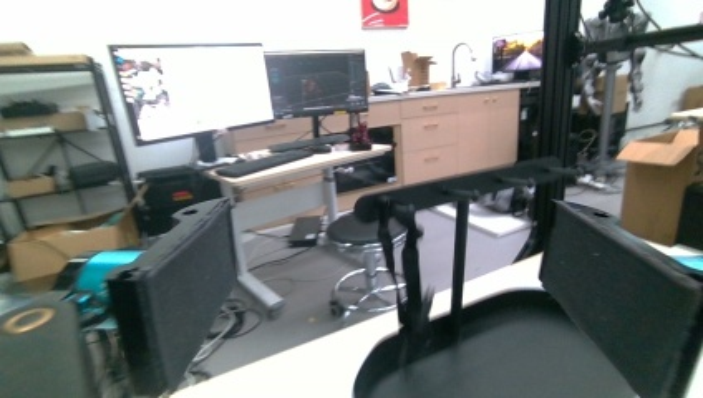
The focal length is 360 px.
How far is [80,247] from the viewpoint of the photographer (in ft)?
6.415

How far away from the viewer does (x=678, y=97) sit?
3.904m

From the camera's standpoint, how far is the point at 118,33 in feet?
7.973

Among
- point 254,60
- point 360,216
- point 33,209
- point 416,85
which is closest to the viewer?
point 360,216

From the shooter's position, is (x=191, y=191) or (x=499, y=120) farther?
(x=499, y=120)

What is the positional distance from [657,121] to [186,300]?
512.3 centimetres

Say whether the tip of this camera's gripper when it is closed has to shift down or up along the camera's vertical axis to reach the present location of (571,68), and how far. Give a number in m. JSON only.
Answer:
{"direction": "up", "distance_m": 0.449}

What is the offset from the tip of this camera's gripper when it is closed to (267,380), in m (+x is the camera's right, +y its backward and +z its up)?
(-0.095, -0.256, -0.182)

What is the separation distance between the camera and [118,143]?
2384 millimetres

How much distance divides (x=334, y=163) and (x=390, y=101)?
1473mm

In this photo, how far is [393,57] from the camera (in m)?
3.301

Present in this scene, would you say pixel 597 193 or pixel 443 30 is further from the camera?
pixel 443 30

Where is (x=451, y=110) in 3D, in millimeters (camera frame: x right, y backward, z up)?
(869, -3060, 746)

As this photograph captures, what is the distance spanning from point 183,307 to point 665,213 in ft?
8.069

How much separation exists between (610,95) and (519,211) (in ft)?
5.278

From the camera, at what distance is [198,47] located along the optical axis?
1.427 m

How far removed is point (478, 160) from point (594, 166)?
0.983 metres

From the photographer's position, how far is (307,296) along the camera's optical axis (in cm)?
169.3

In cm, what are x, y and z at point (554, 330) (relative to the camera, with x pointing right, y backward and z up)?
(22.8, -39.6, -14.8)

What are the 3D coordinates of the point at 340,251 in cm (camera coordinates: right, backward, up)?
(-5.5, -212.2, -31.6)

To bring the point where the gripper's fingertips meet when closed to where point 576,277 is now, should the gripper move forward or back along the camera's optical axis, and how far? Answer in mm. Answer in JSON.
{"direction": "back", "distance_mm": 27}

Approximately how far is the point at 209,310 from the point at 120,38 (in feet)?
9.940

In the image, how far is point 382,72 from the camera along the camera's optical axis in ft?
10.775

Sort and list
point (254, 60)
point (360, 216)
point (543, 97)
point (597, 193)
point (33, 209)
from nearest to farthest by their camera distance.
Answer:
point (360, 216), point (543, 97), point (254, 60), point (33, 209), point (597, 193)

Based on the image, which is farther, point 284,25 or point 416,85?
point 416,85

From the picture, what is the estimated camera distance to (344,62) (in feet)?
5.913

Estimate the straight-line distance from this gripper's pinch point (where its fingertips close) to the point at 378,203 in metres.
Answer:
0.174
